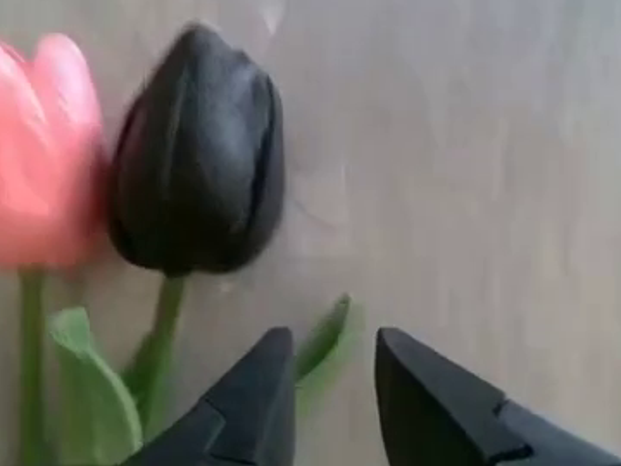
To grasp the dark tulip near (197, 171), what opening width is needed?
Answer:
Approximately 31 mm.
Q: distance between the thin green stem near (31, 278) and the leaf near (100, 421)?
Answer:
Approximately 33 mm.
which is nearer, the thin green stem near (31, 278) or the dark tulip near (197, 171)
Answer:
The dark tulip.
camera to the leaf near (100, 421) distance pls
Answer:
Approximately 113 mm.
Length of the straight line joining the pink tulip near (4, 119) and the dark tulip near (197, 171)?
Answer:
Approximately 38 mm.
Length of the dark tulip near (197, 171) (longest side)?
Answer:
Approximately 45 mm.
